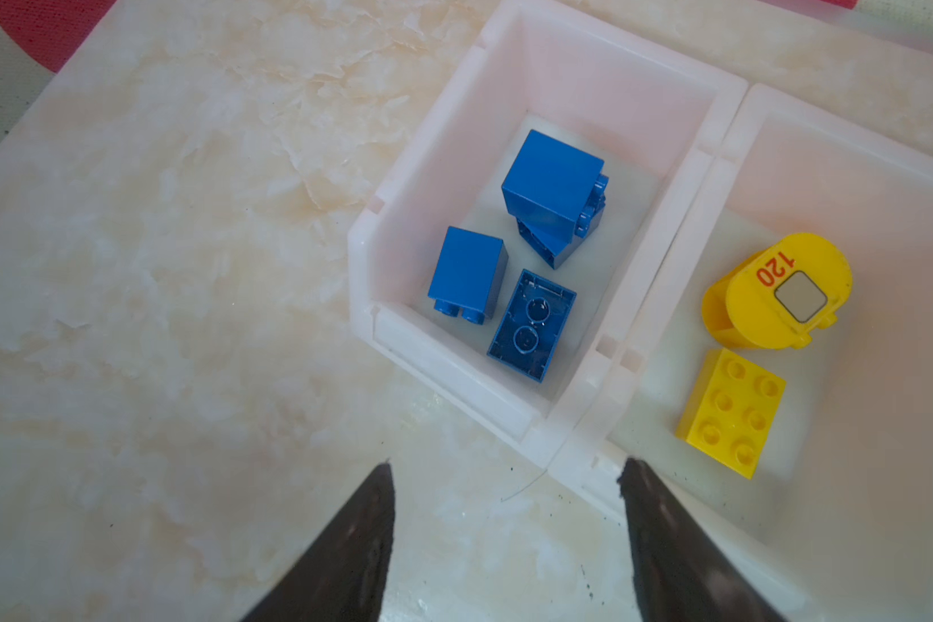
The blue lego at <531, 327> vs. the yellow brick at <736, 395>: which is farther from the gripper fingertips? Format: JSON
=> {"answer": "yellow brick"}
Answer right or left: which side of the gripper is the blue brick at <554, 185> on in the image? Format: JSON
=> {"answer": "right"}
Relative to where the blue brick at <554, 185> is in the frame, is the yellow brick at <736, 395> up or down? Format: JSON
=> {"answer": "down"}
